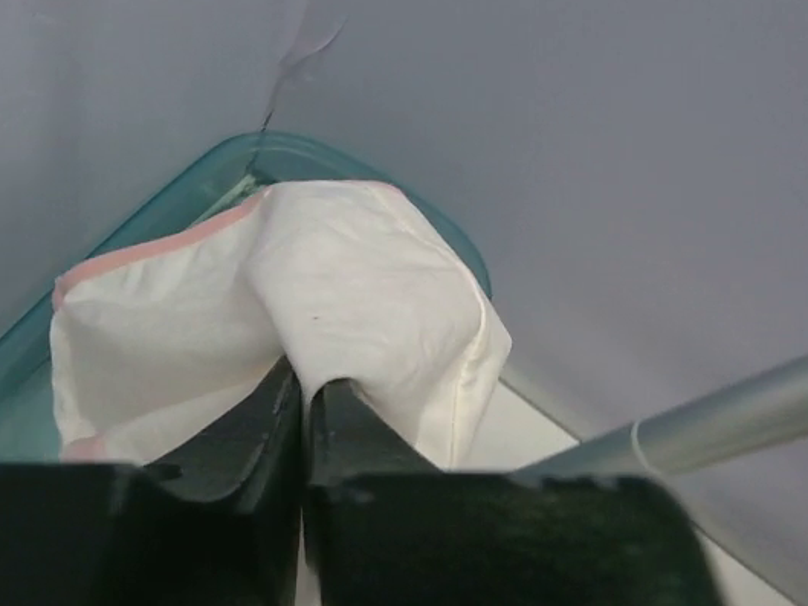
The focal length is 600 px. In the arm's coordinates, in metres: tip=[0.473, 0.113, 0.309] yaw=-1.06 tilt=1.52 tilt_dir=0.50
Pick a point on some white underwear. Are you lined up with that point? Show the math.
White underwear: at (355, 283)
Going straight down, the gripper lands at: (315, 358)
Offset right in the picture ≈ 0.004 m
Offset up in the picture ≈ 0.014 m
Picture right, in the arm's axes = (cos(yaw), sin(yaw)) = (cos(-1.06), sin(-1.06)) = (0.489, -0.872)
Picture up, in the arm's axes = (-sin(yaw), cos(yaw)) = (0.872, 0.489)
Move = offset right * picture right + offset up * picture up = 0.004 * (0.489, -0.872) + 0.014 * (0.872, 0.489) = (0.014, 0.003) m
Target = tip + move = (0.473, 0.113) + (0.014, 0.003) = (0.487, 0.116) m
Length of the move = sqrt(0.014^2 + 0.003^2) = 0.014 m
Lined up (within 0.02 m)? 0.014 < 0.02, so yes
